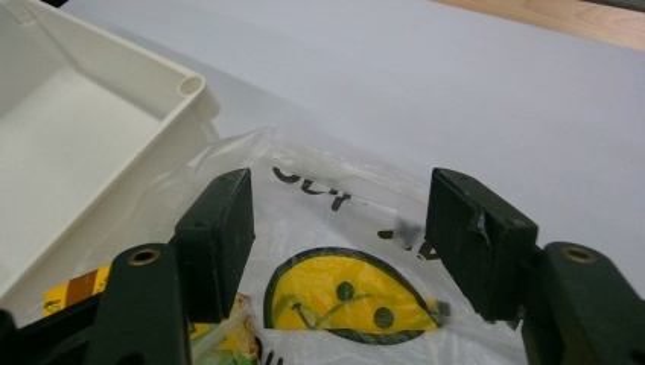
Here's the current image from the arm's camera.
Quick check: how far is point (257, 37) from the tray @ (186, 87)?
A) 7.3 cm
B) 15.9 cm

B) 15.9 cm

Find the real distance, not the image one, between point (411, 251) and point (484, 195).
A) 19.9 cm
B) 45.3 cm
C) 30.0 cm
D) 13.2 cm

D) 13.2 cm

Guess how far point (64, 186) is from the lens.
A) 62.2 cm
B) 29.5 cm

B) 29.5 cm

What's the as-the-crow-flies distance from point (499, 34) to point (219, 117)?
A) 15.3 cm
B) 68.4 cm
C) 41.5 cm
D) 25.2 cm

D) 25.2 cm

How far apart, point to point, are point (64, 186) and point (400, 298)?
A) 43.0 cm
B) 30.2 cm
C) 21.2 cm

B) 30.2 cm

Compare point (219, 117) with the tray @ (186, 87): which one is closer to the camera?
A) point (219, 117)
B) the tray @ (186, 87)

B) the tray @ (186, 87)

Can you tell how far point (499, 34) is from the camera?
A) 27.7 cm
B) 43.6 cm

A) 27.7 cm

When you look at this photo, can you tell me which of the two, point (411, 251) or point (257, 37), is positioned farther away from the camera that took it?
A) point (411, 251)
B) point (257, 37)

B) point (257, 37)

